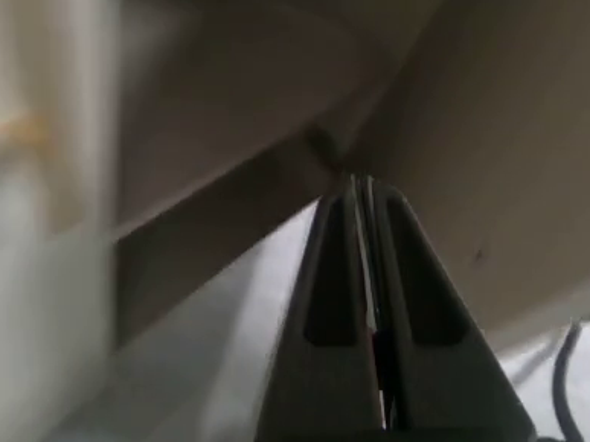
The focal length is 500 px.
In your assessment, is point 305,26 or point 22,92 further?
point 305,26

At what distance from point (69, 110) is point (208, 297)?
0.616 m

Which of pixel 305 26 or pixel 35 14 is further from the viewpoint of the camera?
pixel 305 26

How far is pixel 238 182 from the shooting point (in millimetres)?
756

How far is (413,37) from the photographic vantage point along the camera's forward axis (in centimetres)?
51.6

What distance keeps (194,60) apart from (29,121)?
277 millimetres

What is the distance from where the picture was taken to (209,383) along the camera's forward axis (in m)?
0.736

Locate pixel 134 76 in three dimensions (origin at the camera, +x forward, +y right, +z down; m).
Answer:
(0.417, -0.131, -0.119)

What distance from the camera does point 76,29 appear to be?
0.180 m

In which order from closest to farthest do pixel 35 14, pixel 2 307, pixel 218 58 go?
pixel 35 14 → pixel 2 307 → pixel 218 58

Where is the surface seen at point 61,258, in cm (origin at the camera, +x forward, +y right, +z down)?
(30.5, -13.9, 2.2)

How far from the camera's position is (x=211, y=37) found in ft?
1.560

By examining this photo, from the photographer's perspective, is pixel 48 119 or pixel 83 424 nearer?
pixel 48 119

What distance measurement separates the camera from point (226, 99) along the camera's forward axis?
442 mm

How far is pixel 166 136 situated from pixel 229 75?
0.326 feet

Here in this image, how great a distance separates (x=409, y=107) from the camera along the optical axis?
554 millimetres

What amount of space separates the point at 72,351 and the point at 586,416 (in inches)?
36.31

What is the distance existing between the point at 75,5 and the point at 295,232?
2.472 feet

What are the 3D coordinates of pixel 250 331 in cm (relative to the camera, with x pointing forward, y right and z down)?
(79.5, -6.9, 17.5)

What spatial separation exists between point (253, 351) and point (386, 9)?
0.526 metres

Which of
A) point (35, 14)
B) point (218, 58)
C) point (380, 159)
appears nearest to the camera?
point (35, 14)

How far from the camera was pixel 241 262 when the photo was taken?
2.788 ft

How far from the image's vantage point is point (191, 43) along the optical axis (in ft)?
1.517
